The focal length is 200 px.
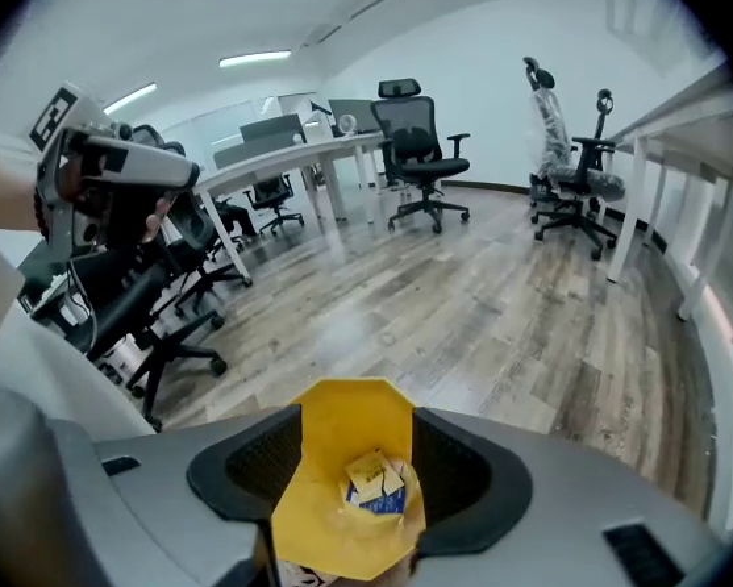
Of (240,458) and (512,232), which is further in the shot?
(512,232)

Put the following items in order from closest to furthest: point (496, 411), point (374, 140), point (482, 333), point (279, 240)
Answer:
point (496, 411) → point (482, 333) → point (374, 140) → point (279, 240)

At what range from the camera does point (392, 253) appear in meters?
1.200

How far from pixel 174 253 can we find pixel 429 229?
65.90 inches

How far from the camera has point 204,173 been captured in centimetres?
140.4

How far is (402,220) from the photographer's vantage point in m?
1.722

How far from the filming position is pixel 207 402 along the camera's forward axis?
54.5 centimetres

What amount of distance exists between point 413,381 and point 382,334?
8.17 inches

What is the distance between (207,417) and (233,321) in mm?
555

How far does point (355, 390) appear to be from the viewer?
0.254m

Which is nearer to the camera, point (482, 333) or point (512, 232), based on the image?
point (482, 333)

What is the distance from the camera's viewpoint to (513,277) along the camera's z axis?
2.649 ft

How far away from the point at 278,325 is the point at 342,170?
448.1cm

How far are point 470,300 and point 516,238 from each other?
75.9 cm

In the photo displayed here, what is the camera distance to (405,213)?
151.6 cm

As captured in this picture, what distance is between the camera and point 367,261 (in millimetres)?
1172

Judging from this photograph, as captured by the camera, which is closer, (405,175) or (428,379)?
(428,379)

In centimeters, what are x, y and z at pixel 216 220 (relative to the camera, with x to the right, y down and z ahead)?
(-90.8, -46.9, 101.2)

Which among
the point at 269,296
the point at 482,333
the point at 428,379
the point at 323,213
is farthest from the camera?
the point at 323,213

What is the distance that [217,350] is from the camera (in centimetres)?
76.6

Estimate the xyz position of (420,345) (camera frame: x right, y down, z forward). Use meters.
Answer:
(0.174, 0.164, 0.615)

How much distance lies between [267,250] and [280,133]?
1.095 m

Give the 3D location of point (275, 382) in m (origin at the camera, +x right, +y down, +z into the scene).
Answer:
(-0.304, 0.296, 0.590)
